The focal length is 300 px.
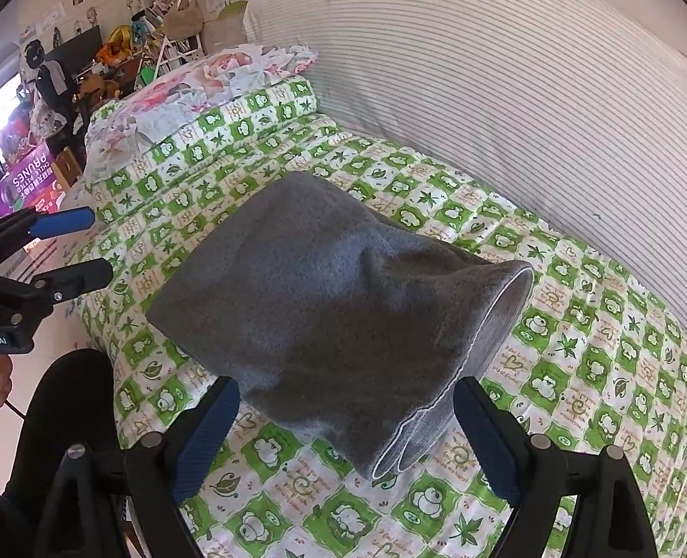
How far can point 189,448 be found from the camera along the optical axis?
0.064m

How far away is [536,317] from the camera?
9.60 inches

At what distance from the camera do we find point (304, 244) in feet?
0.835

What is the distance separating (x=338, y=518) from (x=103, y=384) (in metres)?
0.307

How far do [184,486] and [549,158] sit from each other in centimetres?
49.1

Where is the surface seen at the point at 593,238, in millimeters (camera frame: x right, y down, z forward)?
(373, -68, 327)

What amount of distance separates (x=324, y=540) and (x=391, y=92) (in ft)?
1.978

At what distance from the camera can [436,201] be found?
361mm

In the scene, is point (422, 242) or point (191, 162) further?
point (191, 162)

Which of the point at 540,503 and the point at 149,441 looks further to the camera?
the point at 149,441

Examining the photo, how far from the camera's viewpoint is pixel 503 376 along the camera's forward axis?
21.7cm

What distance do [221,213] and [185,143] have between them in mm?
172

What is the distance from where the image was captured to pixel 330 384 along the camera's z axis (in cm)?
19.3

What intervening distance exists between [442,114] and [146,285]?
50.5cm

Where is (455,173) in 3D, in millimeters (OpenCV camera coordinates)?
(163, -158, 398)

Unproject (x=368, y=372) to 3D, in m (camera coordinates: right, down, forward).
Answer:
(0.016, 0.061, 0.189)

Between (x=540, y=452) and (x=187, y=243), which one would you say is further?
(x=187, y=243)

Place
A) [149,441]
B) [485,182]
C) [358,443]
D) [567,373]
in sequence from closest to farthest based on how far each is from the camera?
[149,441] < [358,443] < [567,373] < [485,182]

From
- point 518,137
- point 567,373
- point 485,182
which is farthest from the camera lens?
point 485,182

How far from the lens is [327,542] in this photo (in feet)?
0.460

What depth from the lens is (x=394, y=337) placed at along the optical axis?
0.654ft

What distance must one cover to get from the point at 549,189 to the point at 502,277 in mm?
297

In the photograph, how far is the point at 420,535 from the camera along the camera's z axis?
0.140 m
